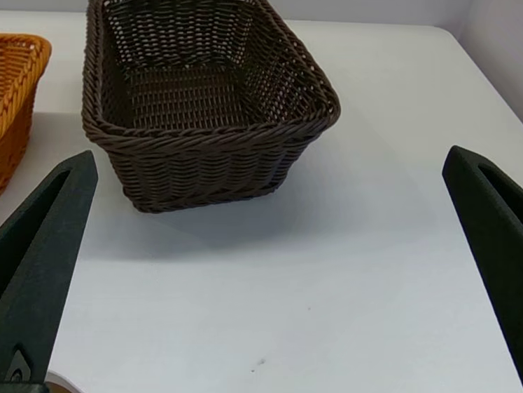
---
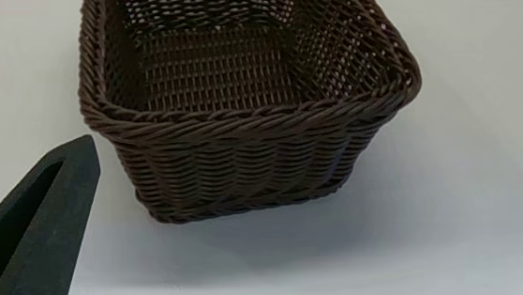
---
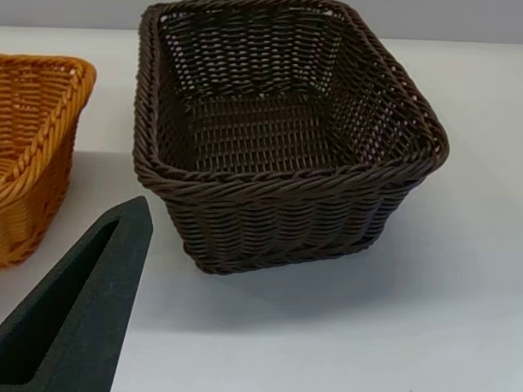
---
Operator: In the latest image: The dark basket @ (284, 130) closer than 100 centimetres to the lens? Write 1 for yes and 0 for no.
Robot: 1
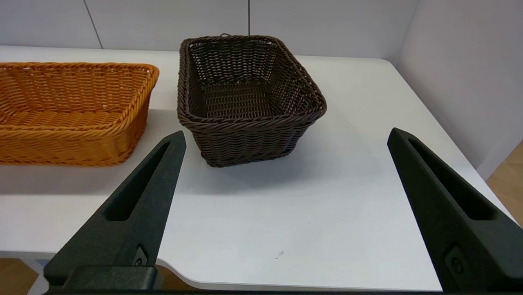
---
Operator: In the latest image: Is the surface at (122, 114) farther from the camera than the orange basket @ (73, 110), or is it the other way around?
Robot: orange basket @ (73, 110)
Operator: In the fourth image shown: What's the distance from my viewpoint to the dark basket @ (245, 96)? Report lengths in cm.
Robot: 53.8
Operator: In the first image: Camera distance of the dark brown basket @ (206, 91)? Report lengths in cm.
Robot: 53.0
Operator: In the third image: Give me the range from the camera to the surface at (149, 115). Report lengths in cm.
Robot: 37.7
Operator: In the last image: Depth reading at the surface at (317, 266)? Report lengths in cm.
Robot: 27.5
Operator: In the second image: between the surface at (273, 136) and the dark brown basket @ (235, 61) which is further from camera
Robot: dark brown basket @ (235, 61)
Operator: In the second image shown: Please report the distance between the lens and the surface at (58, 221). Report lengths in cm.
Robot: 9.9
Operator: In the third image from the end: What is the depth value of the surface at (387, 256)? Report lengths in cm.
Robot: 36.4
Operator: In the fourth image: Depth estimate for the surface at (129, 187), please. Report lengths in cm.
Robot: 8.7
